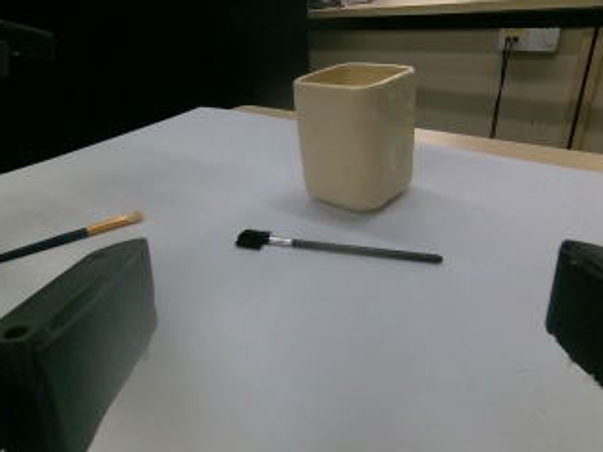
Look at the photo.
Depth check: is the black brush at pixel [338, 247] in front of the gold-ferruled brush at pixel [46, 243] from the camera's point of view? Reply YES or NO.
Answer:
YES
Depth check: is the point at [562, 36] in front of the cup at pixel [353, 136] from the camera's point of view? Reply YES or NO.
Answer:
NO
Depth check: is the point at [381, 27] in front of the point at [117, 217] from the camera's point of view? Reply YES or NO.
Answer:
NO
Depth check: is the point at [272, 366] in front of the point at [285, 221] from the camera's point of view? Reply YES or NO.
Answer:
YES
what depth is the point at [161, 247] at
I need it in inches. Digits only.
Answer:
13.7
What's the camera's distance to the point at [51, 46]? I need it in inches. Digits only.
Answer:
14.6
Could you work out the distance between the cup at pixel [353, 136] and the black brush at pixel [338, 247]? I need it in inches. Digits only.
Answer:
3.4
